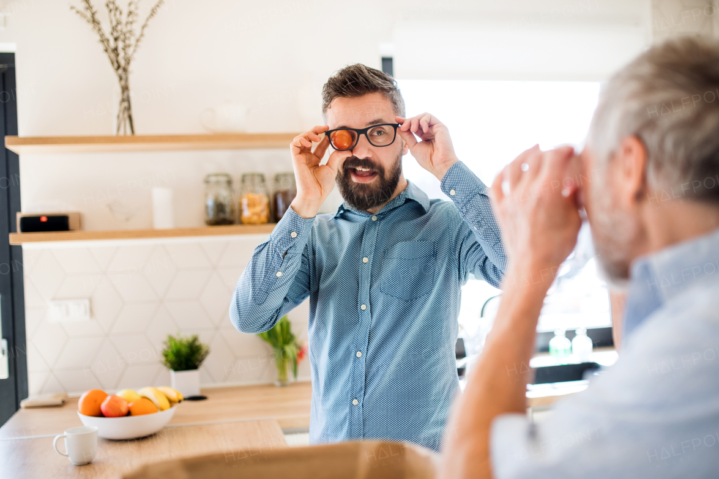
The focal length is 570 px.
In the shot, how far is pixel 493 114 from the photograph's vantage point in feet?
9.81

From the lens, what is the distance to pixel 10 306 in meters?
2.58

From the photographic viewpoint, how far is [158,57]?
103 inches

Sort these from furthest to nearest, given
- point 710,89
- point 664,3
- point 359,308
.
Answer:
1. point 664,3
2. point 359,308
3. point 710,89

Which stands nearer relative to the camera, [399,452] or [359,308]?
[399,452]

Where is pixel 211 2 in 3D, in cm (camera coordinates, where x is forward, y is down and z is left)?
(266, -111, 69)

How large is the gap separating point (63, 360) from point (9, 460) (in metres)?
0.86

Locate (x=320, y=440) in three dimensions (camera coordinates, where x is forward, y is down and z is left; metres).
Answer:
(1.49, 0.53, 0.10)

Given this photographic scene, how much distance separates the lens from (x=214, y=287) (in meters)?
2.65

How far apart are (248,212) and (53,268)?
91cm

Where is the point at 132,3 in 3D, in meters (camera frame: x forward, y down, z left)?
(2.58, -1.07, 1.03)

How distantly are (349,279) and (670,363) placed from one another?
109cm

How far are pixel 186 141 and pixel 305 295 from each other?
115 centimetres

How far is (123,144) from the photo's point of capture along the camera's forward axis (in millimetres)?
2393

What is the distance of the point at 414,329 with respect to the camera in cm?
147

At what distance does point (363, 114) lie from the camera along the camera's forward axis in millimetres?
1547

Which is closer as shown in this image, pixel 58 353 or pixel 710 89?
pixel 710 89

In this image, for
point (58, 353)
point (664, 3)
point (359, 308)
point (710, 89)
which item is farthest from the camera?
point (664, 3)

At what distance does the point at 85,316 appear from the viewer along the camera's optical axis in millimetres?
2538

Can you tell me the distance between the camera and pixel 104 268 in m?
2.57

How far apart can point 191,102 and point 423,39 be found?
117 cm

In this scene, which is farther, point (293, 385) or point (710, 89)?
point (293, 385)

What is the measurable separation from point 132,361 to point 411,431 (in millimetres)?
1633
